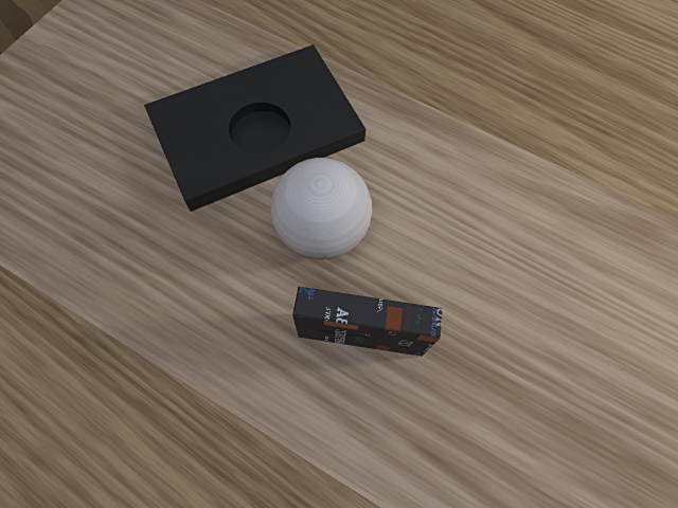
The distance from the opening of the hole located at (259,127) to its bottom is 1 cm.
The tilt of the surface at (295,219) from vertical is 42 degrees.
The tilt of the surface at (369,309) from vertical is 90 degrees.
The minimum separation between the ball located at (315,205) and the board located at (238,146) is 2 cm.
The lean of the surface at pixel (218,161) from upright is 90 degrees.
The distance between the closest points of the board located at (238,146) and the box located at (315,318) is 9 cm.
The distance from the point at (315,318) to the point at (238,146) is 14 cm.
